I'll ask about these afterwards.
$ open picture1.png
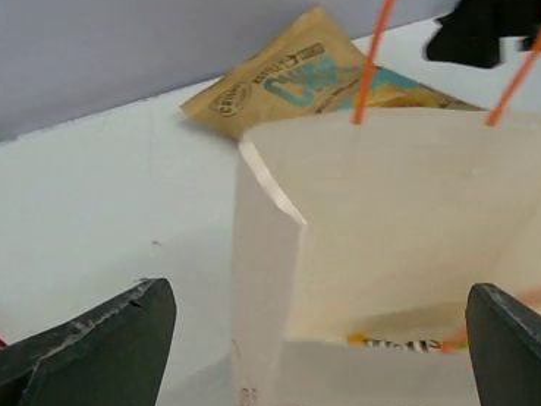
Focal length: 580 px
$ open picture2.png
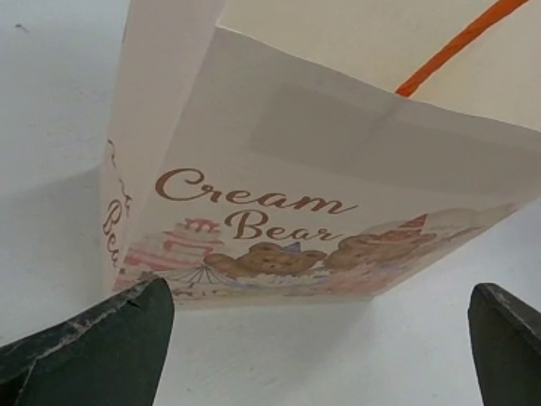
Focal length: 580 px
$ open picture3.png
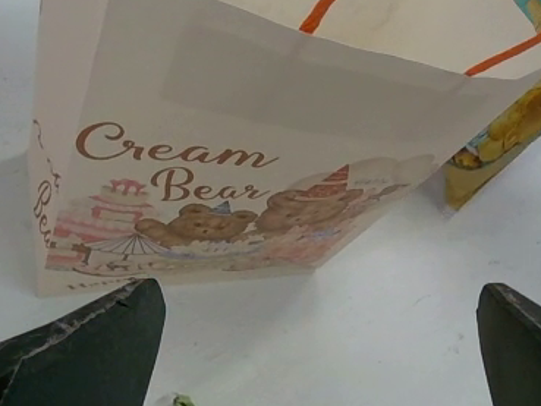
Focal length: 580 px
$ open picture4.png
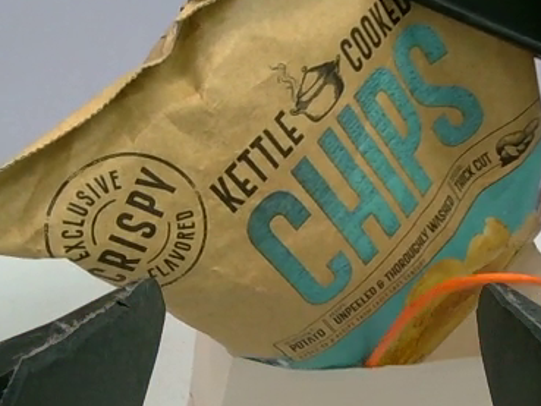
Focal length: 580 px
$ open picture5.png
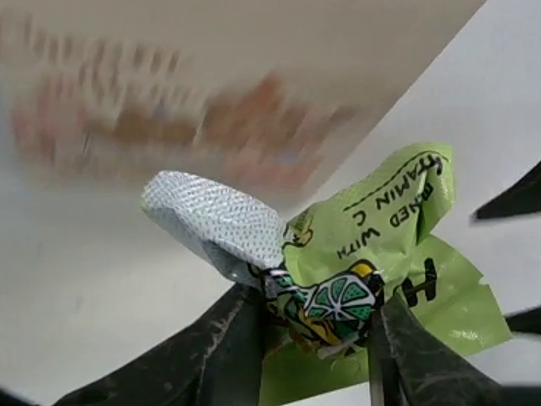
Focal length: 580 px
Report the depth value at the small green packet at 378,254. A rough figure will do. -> 14 cm
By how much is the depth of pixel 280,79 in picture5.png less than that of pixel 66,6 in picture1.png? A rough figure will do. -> 25 cm
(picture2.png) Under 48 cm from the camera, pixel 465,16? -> Yep
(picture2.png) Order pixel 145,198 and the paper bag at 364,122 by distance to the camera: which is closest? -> The paper bag at 364,122
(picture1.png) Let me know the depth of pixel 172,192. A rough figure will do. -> 58 cm
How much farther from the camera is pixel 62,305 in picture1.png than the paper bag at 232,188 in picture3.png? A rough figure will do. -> 21 cm
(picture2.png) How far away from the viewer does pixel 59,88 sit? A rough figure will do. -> 45 cm
